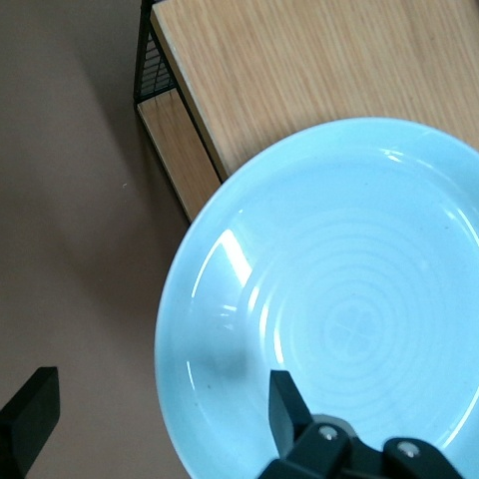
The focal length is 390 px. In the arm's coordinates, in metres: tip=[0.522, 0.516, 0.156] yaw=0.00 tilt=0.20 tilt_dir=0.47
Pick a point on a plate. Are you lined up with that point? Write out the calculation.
Plate: pixel (344, 264)
Where the gripper would land: (167, 381)
Offset right in the image ≈ 0.075 m
Offset up in the image ≈ 0.049 m
Image right, in the arm's axes = (cos(yaw), sin(yaw)) = (cos(0.00), sin(0.00)) = (1.000, 0.000)
Image up, in the arm's axes = (-sin(yaw), cos(yaw)) = (0.000, 1.000)
Move = offset right × image right + offset up × image up = 0.075 × (1.000, 0.000) + 0.049 × (0.000, 1.000) = (0.075, 0.049) m
Goal = tip + move = (0.522, 0.516) + (0.075, 0.049) = (0.597, 0.565) m
Distance to move = √(0.075² + 0.049²) = 0.090 m
Lined up (within 0.02 m)? 0.090 ≥ 0.02, so no
